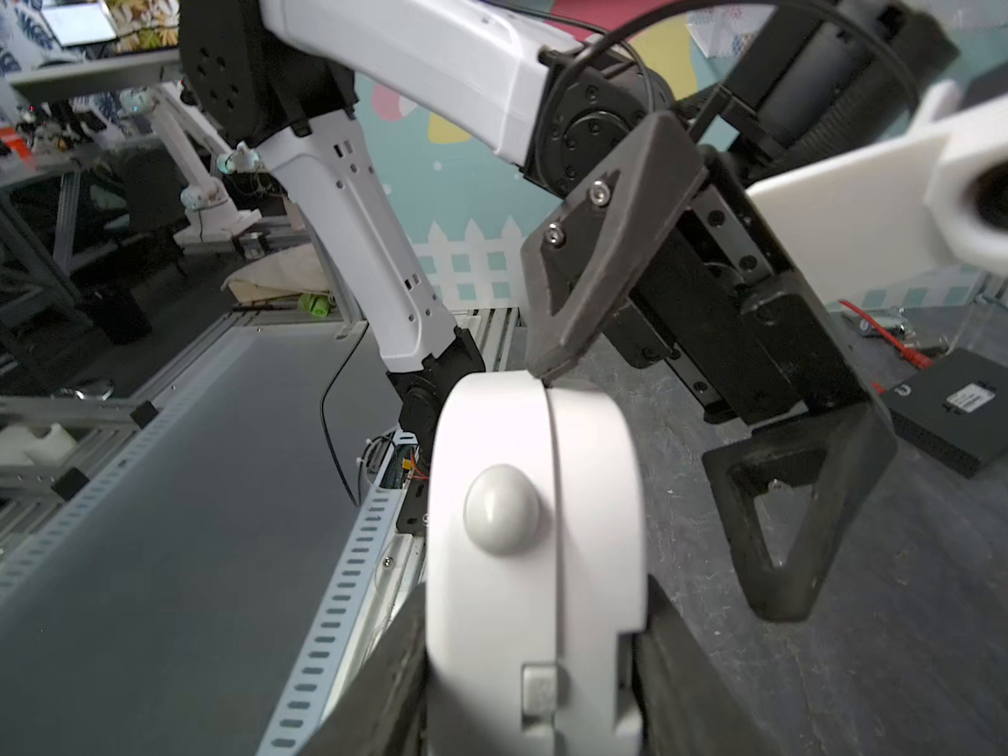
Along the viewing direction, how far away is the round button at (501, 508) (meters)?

Its depth is about 0.071 m.

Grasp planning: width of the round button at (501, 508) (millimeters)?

Around 13 mm, I'd say.

